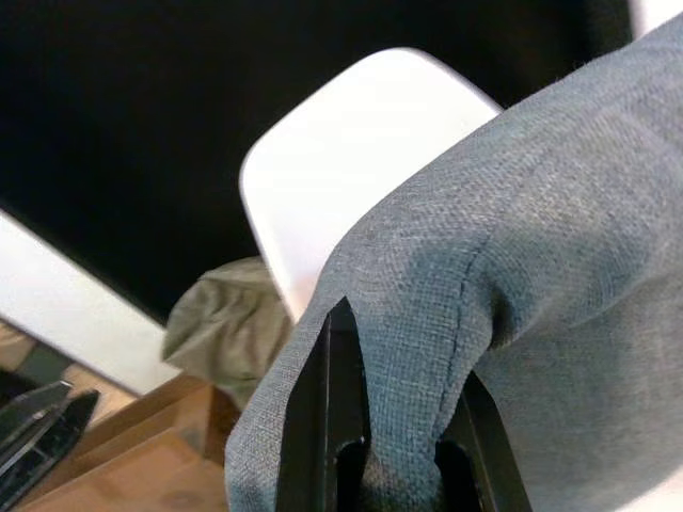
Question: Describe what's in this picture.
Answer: Black gripper jaws pinch a piece of blue-grey fabric, with a white rounded-corner object, a crumpled olive cloth and a brown box-like object behind it.

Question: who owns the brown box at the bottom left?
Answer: Can't tell from the photo.

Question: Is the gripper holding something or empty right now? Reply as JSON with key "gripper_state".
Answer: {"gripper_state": "holding"}

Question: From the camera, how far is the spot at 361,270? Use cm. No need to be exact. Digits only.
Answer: 9

